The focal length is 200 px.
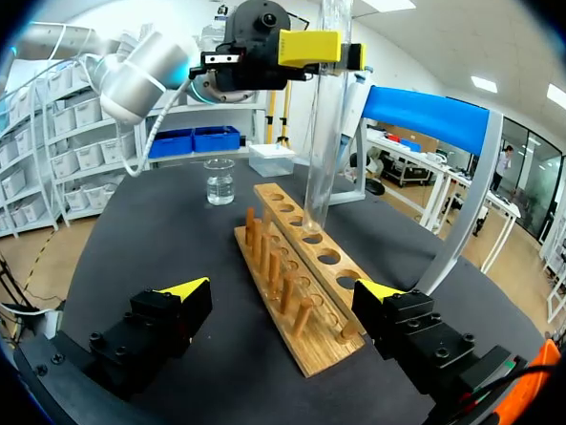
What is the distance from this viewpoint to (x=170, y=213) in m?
0.362

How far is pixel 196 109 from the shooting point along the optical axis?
4.590ft

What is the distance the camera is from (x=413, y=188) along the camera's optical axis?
2911 millimetres

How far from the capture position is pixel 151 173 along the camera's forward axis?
21.58 inches

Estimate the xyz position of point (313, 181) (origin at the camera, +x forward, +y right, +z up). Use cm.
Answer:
(16.6, 2.6, 2.6)

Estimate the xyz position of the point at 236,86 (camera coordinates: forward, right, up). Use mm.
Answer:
(169, -47, 125)

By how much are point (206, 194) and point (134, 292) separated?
11.47 inches

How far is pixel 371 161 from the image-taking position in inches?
105.64

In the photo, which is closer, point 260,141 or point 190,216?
point 190,216

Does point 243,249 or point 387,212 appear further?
point 387,212

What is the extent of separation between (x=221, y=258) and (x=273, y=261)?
4.56 inches

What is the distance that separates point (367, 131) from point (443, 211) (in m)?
1.696

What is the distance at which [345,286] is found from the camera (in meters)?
0.247

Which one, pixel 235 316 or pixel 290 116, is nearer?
pixel 235 316

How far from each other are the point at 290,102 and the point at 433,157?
1.750 m

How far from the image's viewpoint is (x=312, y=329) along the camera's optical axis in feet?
0.580

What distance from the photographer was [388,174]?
3.020 metres

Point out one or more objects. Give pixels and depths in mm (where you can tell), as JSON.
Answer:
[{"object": "glass beaker", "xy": [220, 183]}, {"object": "white box", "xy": [270, 158], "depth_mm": 533}]
